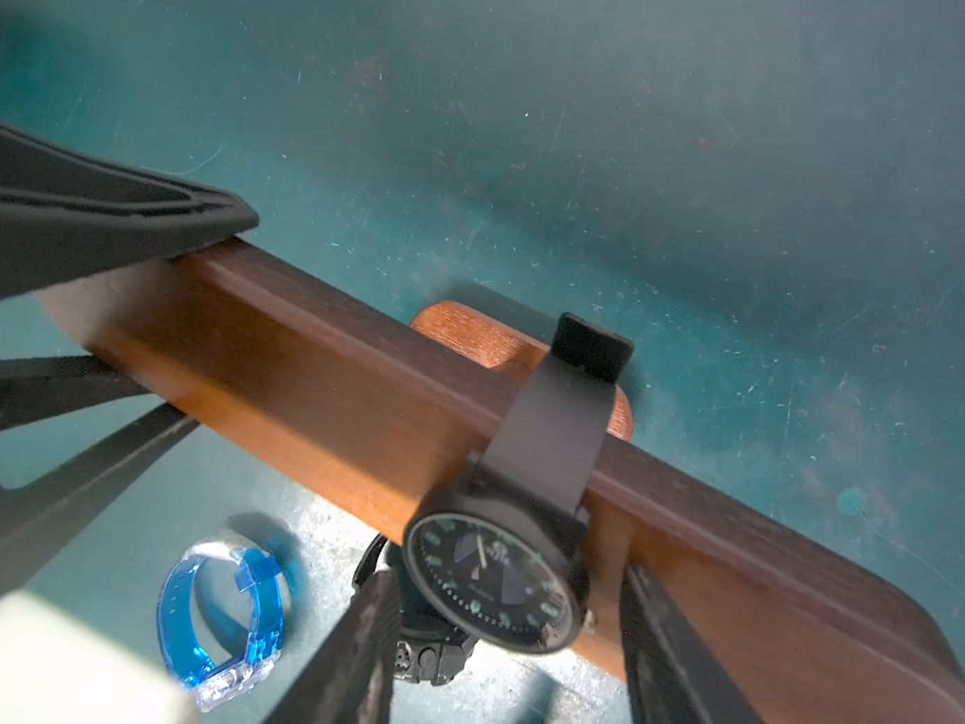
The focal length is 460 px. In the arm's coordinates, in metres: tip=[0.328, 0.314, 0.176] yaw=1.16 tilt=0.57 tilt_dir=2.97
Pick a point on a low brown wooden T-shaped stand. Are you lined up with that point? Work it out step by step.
Low brown wooden T-shaped stand: at (292, 372)
Spot straight below the gripper: (550, 457)
Error right in the image ≈ -0.053 m
Error up in the image ≈ 0.042 m
Image right, in the arm's axes = (cos(yaw), sin(yaw)) = (cos(1.16), sin(1.16)) = (0.399, 0.917)
Image up, in the arm's axes = (-sin(yaw), cos(yaw)) = (-0.917, 0.399)
Move = error right × image right + error up × image up = -0.053 × (0.399, 0.917) + 0.042 × (-0.917, 0.399) = (-0.060, -0.032) m
Target = tip + move = (0.328, 0.314) + (-0.060, -0.032) = (0.268, 0.282) m
Length of the move = √((-0.060)² + (-0.032)²) = 0.068 m
Lined up (within 0.02 m)? 0.068 ≥ 0.02, so no
